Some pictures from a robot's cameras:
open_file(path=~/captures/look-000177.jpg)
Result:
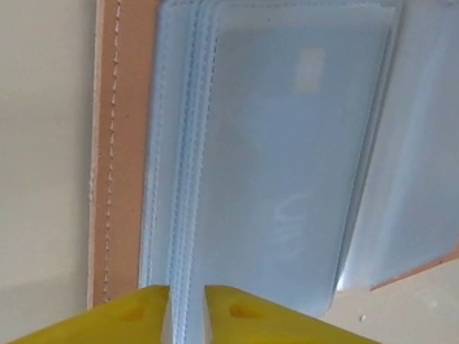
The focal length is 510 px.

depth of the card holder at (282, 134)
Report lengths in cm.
12.4 centimetres.
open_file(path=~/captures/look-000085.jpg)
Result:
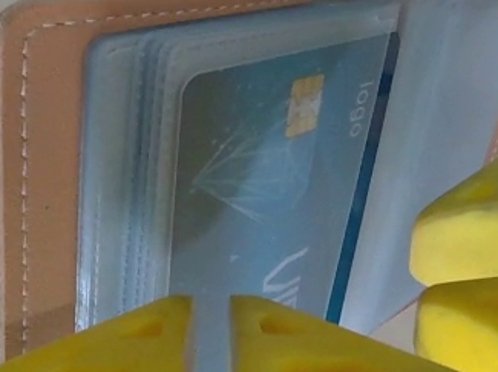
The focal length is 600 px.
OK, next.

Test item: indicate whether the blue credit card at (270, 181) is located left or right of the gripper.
Right.
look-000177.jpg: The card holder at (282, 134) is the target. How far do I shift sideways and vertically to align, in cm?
2.3 centimetres to the right, then 1.5 centimetres up.
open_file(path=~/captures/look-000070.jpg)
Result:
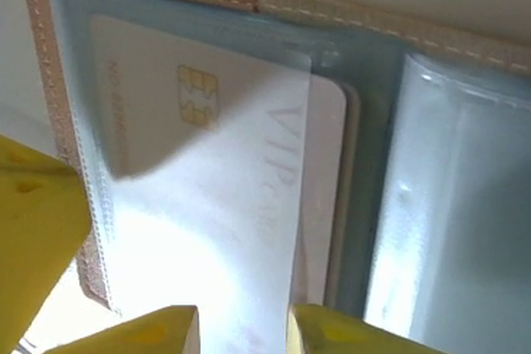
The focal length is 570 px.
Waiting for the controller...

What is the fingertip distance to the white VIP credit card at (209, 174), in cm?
3.2 centimetres.
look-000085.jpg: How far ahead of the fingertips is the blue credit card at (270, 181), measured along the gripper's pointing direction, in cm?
2.0 centimetres.
